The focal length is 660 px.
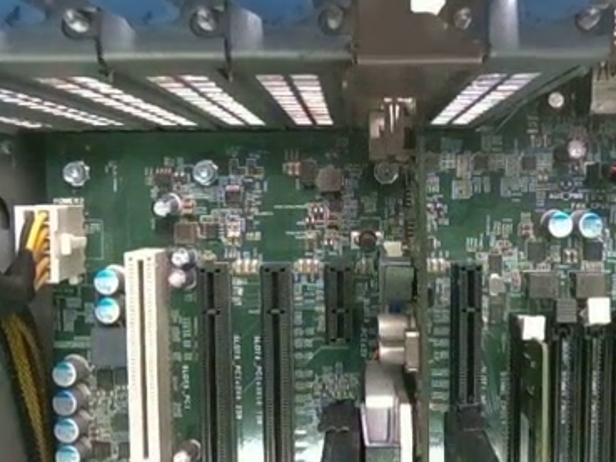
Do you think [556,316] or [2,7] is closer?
[2,7]

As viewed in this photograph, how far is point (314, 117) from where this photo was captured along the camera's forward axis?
186 millimetres

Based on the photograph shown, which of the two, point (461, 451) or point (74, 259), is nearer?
point (461, 451)

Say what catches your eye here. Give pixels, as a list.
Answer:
- gpu [388,376]

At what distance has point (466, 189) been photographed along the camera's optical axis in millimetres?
210

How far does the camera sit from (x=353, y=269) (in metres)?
0.210

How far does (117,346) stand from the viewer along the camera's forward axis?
0.710 ft

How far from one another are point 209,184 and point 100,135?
3.9cm

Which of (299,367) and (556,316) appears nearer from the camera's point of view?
(556,316)

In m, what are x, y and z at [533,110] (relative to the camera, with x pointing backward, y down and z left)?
(-0.206, -0.039, -0.073)

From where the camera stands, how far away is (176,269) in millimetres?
212

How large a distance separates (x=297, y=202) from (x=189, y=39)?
0.366 ft

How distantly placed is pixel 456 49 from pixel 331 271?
110 mm

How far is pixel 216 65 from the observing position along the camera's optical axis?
11.3 centimetres

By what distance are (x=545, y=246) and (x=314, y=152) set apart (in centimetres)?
8.1

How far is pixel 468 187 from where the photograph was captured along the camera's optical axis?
0.210m

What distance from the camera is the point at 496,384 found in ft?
0.695

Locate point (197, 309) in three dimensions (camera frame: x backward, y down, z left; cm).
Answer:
(-21.7, 2.5, 3.5)
